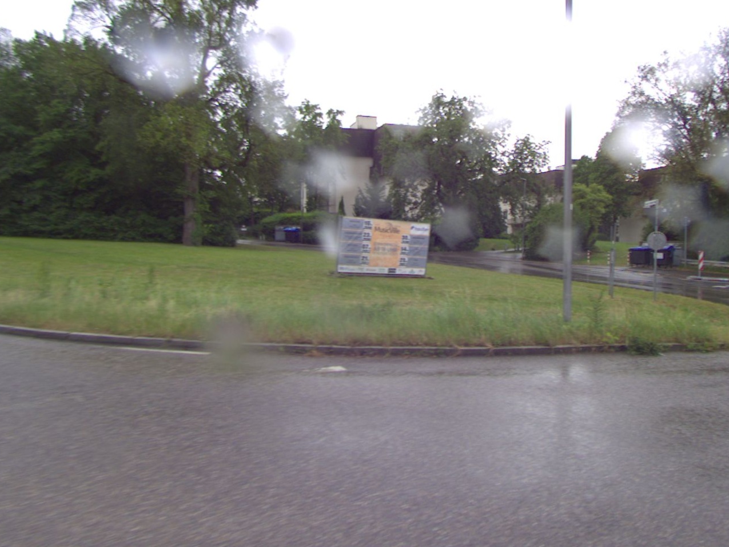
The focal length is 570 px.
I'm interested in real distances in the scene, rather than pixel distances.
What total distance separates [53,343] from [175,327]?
155cm

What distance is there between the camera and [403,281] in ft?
56.2

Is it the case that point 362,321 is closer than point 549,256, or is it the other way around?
point 362,321

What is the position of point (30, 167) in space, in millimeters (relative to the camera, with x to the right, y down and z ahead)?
(-23153, -7074, 40777)

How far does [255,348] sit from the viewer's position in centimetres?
792

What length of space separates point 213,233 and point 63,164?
1104 cm

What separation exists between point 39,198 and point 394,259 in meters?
31.7

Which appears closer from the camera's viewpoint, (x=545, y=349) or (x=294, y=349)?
(x=294, y=349)

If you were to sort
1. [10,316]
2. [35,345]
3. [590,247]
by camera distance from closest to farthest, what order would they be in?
[35,345]
[10,316]
[590,247]

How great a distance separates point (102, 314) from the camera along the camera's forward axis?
8815 millimetres

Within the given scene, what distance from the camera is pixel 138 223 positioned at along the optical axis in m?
40.6

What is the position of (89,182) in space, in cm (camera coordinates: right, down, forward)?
(-2034, -649, 4336)

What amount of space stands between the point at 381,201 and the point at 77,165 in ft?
99.5

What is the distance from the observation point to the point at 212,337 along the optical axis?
26.5 feet

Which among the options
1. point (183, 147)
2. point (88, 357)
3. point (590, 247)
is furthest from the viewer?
point (590, 247)

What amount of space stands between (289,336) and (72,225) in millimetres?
36438

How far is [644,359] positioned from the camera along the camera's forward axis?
8.10m

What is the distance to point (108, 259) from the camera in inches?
890

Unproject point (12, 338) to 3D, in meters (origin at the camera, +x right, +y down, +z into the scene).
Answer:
(-4.91, 0.87, 8.30)

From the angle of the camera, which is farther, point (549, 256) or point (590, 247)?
point (590, 247)

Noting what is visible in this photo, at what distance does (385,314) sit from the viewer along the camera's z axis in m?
8.75

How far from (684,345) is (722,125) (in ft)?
100

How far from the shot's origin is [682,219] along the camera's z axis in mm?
38230
